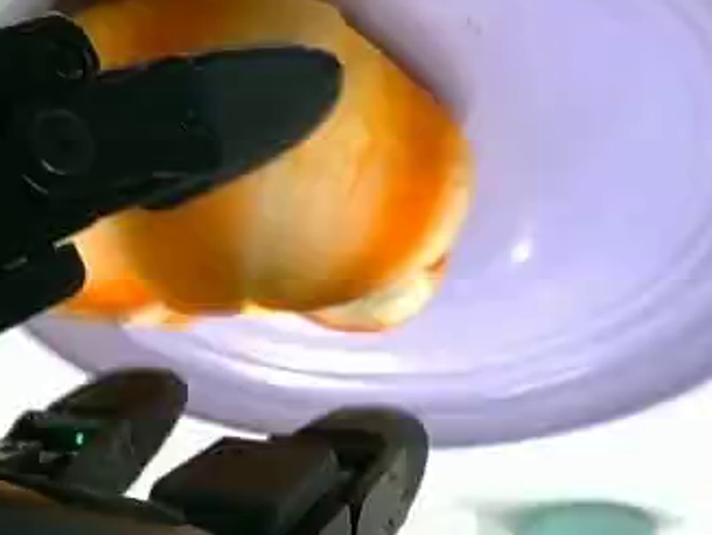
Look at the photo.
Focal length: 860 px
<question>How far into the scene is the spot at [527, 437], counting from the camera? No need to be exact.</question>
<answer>Approximately 27 cm</answer>
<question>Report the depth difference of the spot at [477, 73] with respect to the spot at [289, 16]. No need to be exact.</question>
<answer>Approximately 4 cm</answer>
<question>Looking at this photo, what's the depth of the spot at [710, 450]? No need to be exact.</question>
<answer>Approximately 34 cm</answer>
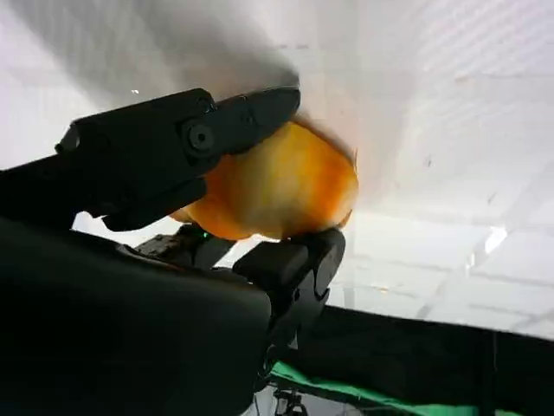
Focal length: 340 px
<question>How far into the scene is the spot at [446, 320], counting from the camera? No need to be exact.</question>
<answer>Approximately 38 cm</answer>
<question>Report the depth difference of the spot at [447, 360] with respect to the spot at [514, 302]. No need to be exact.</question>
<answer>Approximately 33 cm</answer>
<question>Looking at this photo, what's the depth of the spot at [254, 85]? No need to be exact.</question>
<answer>Approximately 14 cm</answer>
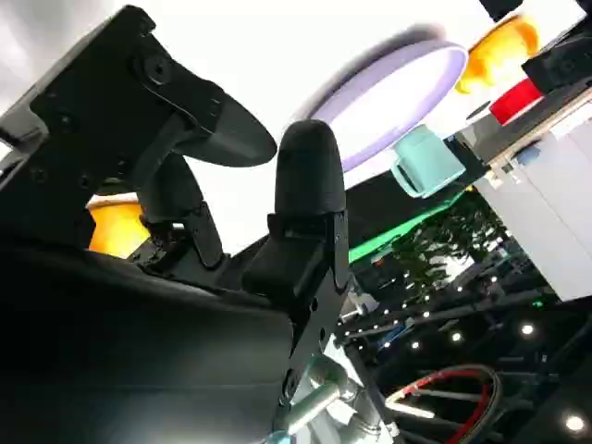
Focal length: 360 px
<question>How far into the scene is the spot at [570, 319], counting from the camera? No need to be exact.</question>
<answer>Approximately 398 cm</answer>
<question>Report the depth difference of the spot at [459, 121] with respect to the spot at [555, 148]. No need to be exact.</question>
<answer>Approximately -138 cm</answer>
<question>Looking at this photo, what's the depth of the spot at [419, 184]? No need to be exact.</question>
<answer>Approximately 56 cm</answer>
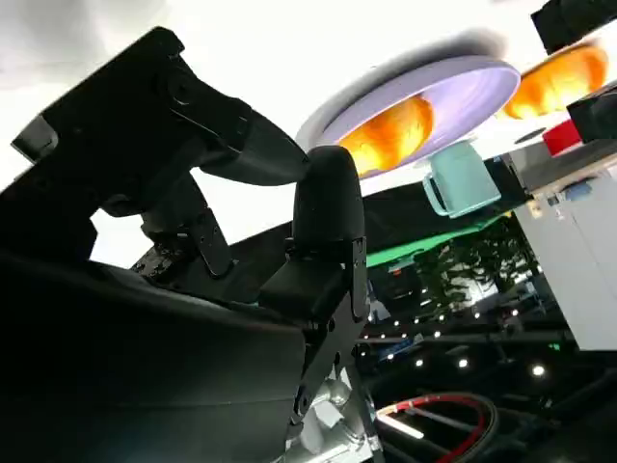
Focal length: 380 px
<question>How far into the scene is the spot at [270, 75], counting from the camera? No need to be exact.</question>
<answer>Approximately 23 cm</answer>
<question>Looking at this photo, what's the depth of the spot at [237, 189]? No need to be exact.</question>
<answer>Approximately 38 cm</answer>
